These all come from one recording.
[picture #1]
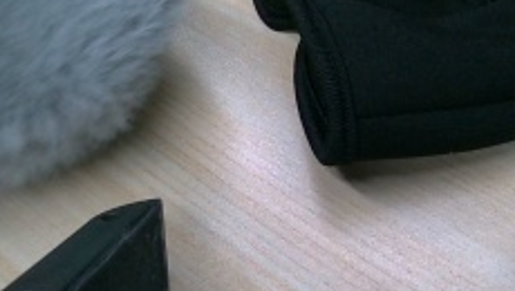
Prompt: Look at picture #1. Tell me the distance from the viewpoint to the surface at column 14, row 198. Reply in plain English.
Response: The z-distance from the camera to the surface at column 14, row 198 is 12.0 centimetres.

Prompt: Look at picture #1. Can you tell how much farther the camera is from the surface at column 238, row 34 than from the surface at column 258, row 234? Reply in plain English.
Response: The depth of the surface at column 238, row 34 minus the depth of the surface at column 258, row 234 comes out to 3.4 centimetres.

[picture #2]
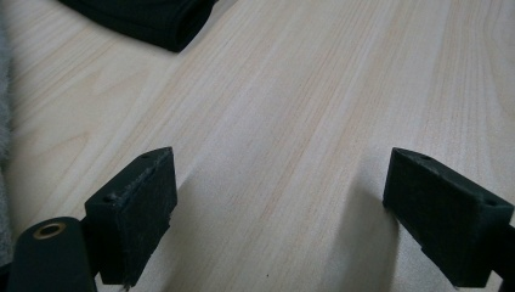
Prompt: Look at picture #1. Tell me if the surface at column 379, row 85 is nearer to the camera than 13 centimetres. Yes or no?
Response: yes

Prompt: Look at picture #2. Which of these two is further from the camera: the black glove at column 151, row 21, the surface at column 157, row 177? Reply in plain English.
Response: Comparing the black glove at column 151, row 21 with the surface at column 157, row 177, the object at greater depth is the black glove at column 151, row 21.

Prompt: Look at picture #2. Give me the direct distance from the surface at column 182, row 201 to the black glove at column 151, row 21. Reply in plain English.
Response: The surface at column 182, row 201 and the black glove at column 151, row 21 sit about 9.5 centimetres from each other.

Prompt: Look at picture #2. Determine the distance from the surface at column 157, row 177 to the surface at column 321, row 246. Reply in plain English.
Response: The distance separating the surface at column 157, row 177 and the surface at column 321, row 246 is roughly 6.3 centimetres.

